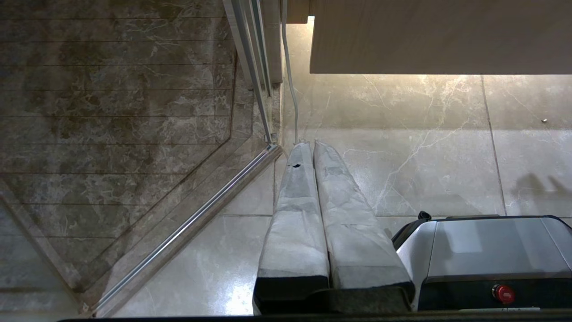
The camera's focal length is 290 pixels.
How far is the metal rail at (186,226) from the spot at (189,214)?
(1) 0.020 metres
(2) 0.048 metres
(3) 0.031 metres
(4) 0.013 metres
(3)
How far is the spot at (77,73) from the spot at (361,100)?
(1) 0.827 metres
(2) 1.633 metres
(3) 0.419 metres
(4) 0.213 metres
(1)
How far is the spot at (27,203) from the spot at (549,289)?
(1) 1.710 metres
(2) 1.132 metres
(2)
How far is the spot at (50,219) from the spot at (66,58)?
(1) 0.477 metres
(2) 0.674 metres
(1)
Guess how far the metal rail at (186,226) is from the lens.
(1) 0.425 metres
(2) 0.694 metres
(2)
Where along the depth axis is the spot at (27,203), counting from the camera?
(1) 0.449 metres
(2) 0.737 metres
(2)
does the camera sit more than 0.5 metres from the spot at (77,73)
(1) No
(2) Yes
(2)
